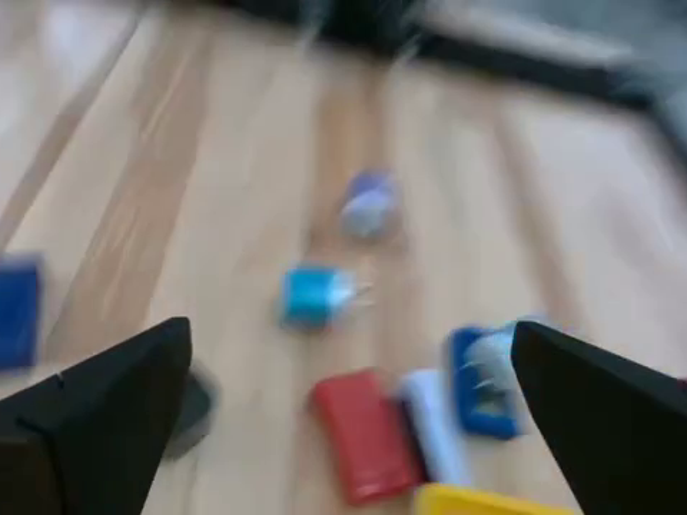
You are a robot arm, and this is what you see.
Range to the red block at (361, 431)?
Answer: ~0.235m
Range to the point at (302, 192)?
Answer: ~0.356m
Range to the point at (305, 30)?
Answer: ~0.509m
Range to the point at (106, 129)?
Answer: ~0.342m
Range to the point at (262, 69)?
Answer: ~0.447m
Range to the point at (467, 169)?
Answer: ~0.429m
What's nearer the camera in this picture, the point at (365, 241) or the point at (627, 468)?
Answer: The point at (627, 468)
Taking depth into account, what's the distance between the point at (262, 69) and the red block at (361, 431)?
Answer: ~0.355m
